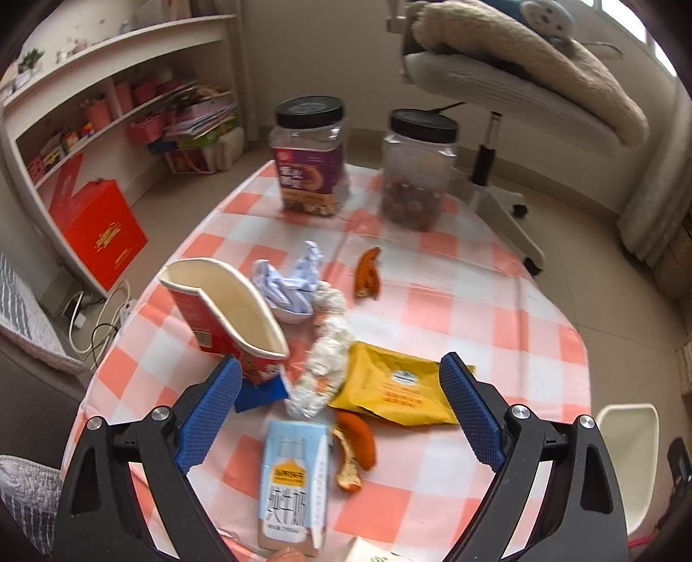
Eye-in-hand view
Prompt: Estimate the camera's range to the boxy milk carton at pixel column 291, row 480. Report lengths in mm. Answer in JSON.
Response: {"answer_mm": 164}

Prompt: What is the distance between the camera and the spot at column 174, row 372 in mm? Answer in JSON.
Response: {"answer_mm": 247}

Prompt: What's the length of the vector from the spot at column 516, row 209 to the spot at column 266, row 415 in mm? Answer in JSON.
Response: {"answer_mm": 1028}

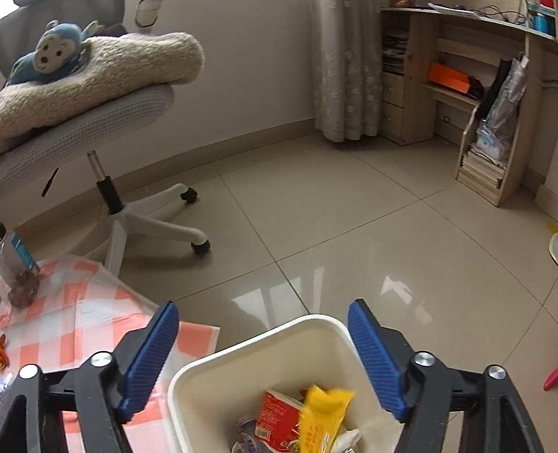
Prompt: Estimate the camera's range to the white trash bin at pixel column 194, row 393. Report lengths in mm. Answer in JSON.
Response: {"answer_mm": 281}

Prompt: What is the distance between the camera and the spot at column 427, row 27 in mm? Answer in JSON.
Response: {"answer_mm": 929}

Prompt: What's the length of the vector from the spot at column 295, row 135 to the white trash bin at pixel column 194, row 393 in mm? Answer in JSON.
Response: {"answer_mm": 1333}

